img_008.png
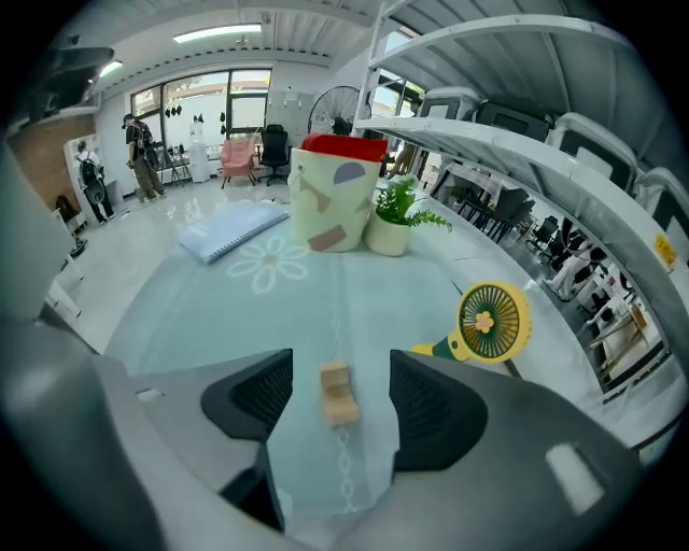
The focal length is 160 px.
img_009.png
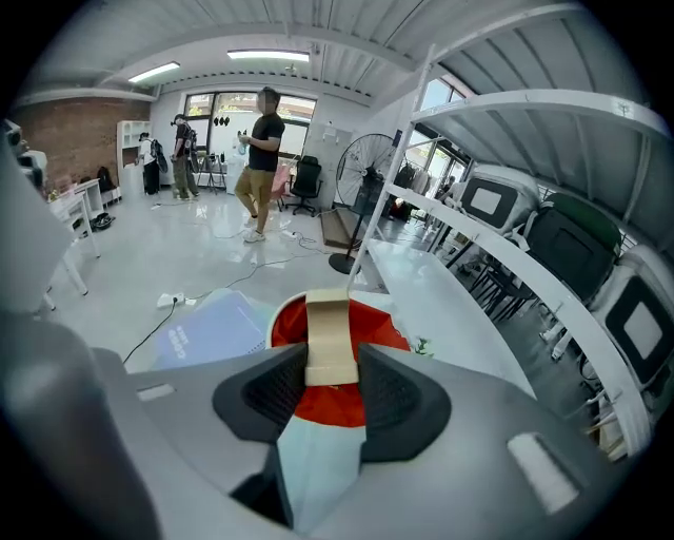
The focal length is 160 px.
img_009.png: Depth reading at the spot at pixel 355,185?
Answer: It's about 3.393 m away.
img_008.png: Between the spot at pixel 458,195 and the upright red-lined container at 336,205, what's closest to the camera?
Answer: The nearer one is the upright red-lined container at 336,205.
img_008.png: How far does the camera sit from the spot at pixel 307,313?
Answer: The depth is 0.226 m.
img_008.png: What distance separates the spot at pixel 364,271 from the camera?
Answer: The depth is 0.318 m.
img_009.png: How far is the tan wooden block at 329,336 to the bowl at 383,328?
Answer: Roughly 0.137 m in a straight line.
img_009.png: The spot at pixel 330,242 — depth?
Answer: The camera is 2.287 m from the spot at pixel 330,242.
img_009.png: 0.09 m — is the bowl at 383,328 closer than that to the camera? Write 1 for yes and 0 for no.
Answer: 0
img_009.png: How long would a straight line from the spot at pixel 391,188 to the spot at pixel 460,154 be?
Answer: I get 5.435 m.
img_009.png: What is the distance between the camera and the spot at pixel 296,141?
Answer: Roughly 3.274 m.
